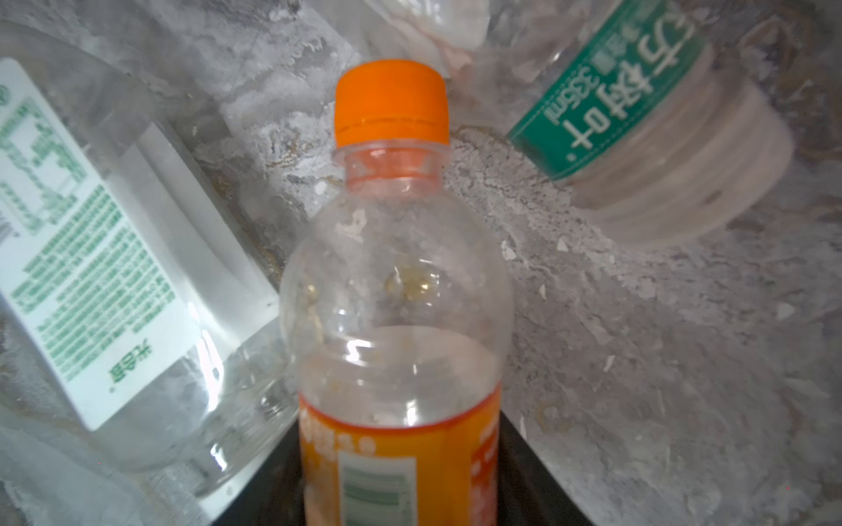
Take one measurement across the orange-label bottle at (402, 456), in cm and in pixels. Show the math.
Actual size ≈ 4.5 cm
Edge pixels: (302, 456), (497, 456)
Apparent size = 497 - 302 = 195 px
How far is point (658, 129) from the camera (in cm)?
6.2
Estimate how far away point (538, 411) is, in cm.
11.5
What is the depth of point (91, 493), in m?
0.15
